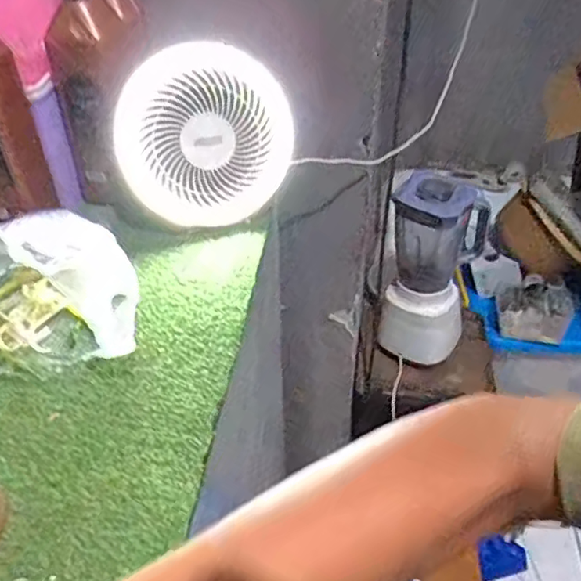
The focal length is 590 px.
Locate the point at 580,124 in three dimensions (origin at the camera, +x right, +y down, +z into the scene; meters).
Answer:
(0.599, -0.342, 1.211)

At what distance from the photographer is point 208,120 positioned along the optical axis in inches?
24.80

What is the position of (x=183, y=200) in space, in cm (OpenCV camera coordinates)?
(-12.1, -10.2, 66.5)

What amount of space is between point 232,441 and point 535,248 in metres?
0.787

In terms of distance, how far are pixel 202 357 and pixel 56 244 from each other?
161mm

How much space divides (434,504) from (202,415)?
254 millimetres

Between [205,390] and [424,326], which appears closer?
[205,390]

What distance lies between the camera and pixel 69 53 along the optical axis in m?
0.635

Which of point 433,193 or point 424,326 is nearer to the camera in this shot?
point 433,193

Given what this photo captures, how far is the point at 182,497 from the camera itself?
414mm

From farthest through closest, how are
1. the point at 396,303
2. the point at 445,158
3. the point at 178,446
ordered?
the point at 445,158 > the point at 396,303 > the point at 178,446

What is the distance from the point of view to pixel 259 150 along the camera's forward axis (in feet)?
2.114

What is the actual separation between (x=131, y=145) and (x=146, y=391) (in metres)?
0.280

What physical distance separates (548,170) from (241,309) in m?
1.048

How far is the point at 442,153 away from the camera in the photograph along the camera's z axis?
242.5 centimetres

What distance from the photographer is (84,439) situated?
45.7 centimetres

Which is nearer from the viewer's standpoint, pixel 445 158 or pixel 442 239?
pixel 442 239

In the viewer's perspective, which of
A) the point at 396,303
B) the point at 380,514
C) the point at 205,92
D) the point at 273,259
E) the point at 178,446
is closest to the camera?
the point at 380,514

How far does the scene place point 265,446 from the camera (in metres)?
1.162

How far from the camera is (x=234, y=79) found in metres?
0.629

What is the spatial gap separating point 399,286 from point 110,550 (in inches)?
33.86

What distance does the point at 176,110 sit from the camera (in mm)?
618

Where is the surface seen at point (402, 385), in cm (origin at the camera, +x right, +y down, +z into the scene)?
(23.9, 20.2, 124.9)
